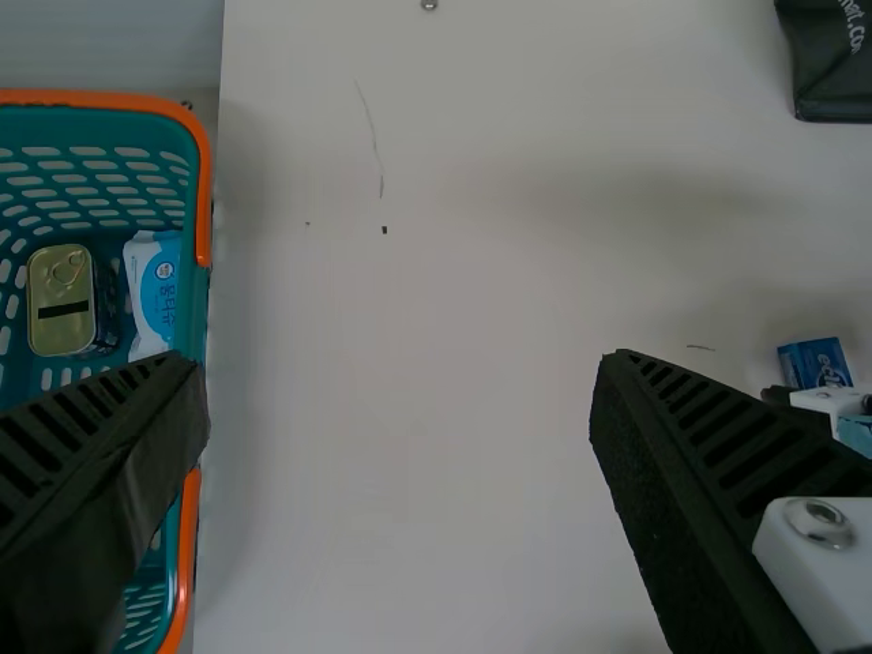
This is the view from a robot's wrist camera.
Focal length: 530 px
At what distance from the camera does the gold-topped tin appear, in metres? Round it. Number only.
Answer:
0.47
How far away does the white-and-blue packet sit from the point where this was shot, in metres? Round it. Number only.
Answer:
0.47
